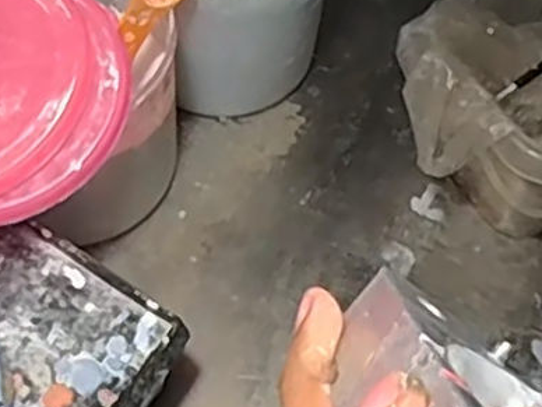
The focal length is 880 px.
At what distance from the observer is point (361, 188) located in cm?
65.1

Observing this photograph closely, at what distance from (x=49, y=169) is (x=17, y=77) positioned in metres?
0.055

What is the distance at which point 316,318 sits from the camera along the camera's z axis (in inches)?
9.37

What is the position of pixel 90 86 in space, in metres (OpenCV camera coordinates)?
(-0.101, -0.065, 0.484)

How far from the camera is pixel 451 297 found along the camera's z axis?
23.86 inches

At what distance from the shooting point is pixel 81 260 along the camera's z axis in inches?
20.37

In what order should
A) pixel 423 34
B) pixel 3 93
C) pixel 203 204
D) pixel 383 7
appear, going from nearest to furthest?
pixel 3 93 → pixel 423 34 → pixel 203 204 → pixel 383 7

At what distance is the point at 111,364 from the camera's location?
1.606ft

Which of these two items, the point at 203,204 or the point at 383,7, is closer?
the point at 203,204

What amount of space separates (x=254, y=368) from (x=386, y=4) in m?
0.335

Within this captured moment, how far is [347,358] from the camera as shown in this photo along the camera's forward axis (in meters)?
0.230

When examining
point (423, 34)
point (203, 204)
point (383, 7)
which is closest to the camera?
point (423, 34)

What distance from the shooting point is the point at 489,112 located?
1.763 feet

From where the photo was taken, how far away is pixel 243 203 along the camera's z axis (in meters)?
0.643

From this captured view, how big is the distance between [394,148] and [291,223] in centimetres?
10.1

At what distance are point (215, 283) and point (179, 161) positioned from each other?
0.340 feet

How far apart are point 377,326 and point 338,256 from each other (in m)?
0.396

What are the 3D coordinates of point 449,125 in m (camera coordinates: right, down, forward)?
(0.114, -0.050, 0.564)

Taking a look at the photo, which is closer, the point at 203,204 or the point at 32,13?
the point at 32,13

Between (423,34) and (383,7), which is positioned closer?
(423,34)

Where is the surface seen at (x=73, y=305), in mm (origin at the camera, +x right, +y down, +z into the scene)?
(-112, 57, 505)

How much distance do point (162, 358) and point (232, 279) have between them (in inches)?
5.03

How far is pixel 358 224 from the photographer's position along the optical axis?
0.635 metres
